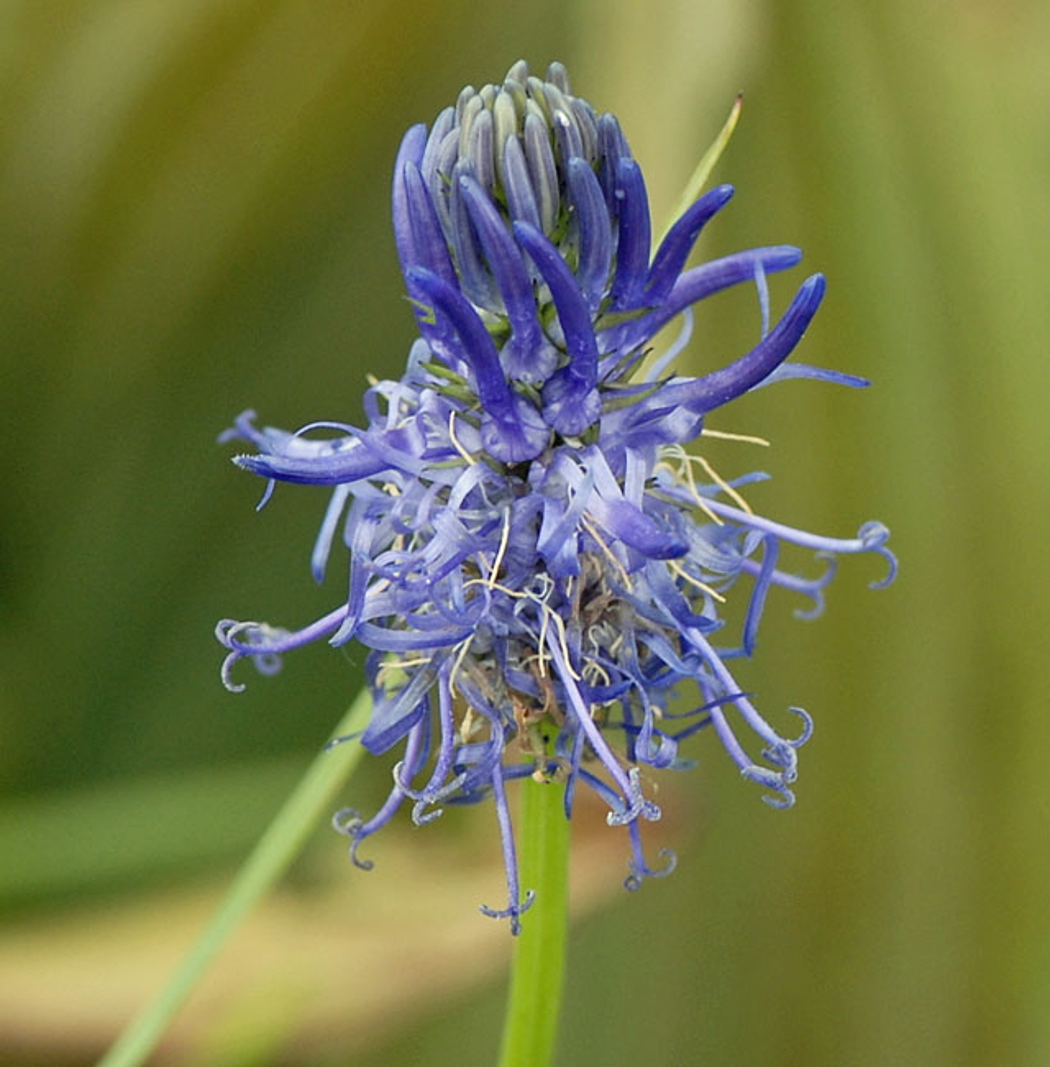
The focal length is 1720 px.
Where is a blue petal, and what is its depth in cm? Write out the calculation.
Position in the image: (512, 289)
Endpoints: (474, 179), (540, 381)
Size in pixels = √((540 − 474)² + (381 − 179)²) = 213 px
Physical size ≈ 1.1 cm
Depth = focal length × physical size ÷ size in pixels = 1720 × 1.1 ÷ 213 = 8.9 cm
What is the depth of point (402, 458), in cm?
9.4
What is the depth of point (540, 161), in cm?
9.1
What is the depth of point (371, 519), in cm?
10.0
